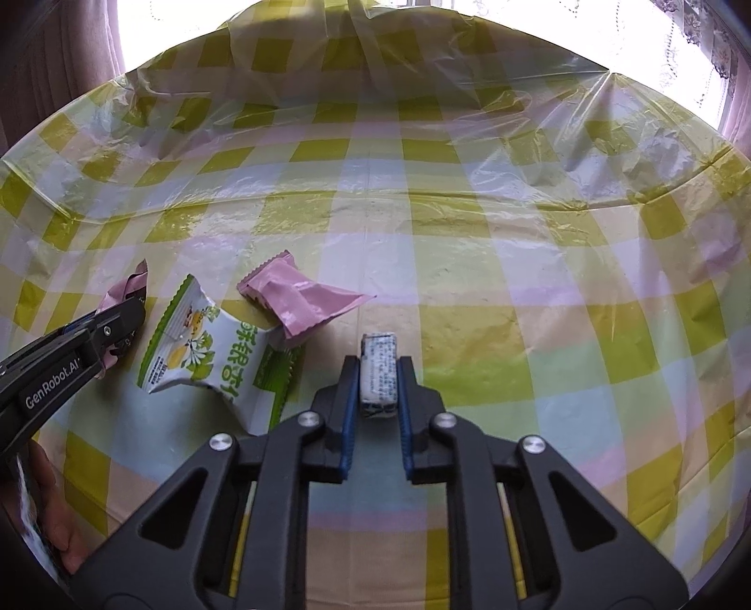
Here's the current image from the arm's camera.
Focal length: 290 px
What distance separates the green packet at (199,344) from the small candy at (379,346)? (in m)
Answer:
0.075
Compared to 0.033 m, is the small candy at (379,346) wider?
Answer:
No.
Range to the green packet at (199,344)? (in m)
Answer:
0.100
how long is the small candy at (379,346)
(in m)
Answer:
0.035
